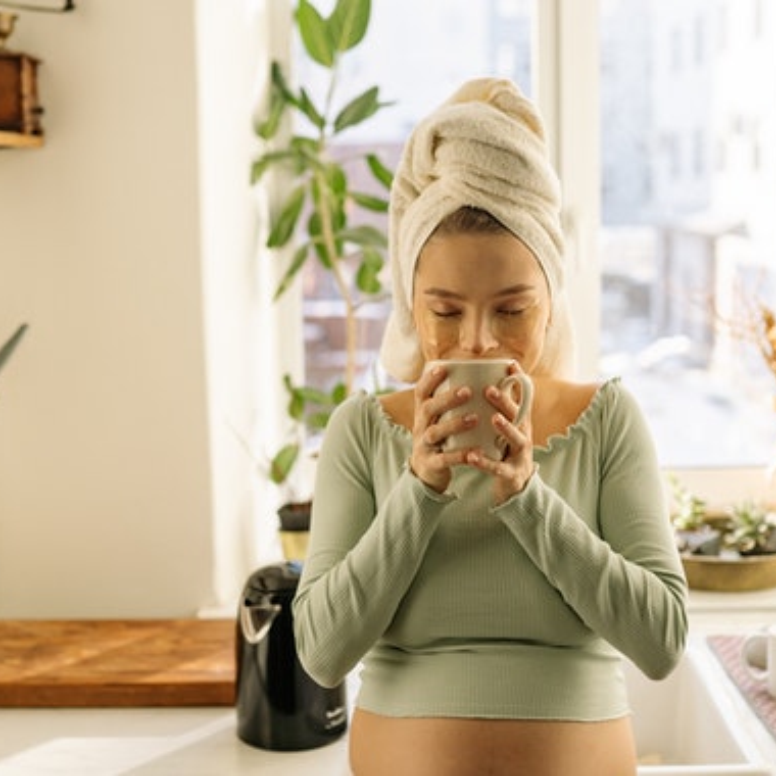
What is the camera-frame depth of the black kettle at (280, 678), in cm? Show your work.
Opposite edges: (292, 563), (291, 752)
Actual size across the line of sight ~ 23.7 cm
Size in pixels = sqrt((292 - 291)**2 + (752 - 563)**2) = 189 px
Focal length ~ 1490 px
Depth = focal length * actual size / size in pixels = 1490 * 23.7 / 189 = 186.8 cm
